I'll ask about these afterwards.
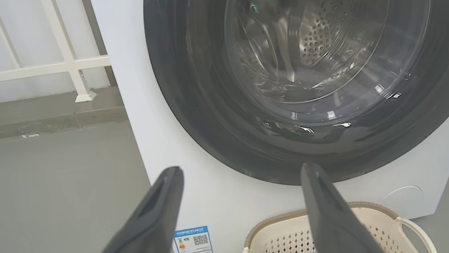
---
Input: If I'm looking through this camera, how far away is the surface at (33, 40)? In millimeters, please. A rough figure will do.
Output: 1072
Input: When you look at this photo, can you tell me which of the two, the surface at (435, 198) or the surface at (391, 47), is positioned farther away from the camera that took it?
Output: surface at (435, 198)
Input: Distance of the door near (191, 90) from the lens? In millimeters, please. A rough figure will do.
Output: 399
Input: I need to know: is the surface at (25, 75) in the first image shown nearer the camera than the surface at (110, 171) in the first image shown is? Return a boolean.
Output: false
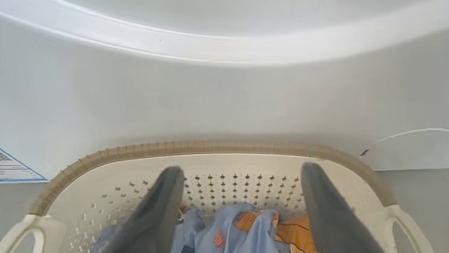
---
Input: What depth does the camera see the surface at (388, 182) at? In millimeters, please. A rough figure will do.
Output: 385
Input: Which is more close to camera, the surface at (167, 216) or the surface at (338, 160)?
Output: surface at (167, 216)
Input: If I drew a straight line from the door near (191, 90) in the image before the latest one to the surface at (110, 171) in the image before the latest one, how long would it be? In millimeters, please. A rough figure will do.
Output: 655
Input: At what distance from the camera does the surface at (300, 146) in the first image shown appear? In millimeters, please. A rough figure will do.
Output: 466
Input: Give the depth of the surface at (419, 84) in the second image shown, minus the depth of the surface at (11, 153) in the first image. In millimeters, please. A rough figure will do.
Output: -895
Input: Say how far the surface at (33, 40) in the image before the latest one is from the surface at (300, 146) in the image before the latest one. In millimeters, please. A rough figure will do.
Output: 1041
